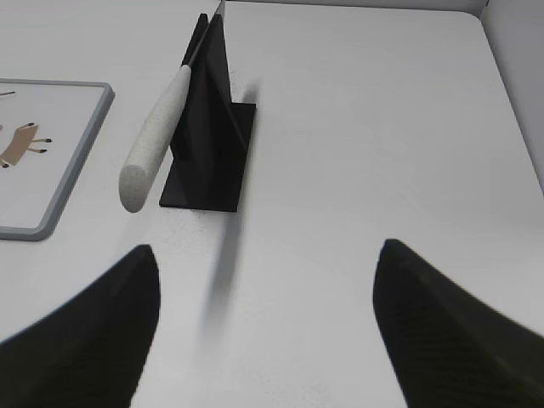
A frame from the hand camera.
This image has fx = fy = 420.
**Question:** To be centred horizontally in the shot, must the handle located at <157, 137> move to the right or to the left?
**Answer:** Right.

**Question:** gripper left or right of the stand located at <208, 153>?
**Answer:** Right.

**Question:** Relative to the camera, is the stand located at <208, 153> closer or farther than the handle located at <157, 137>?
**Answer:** Farther.

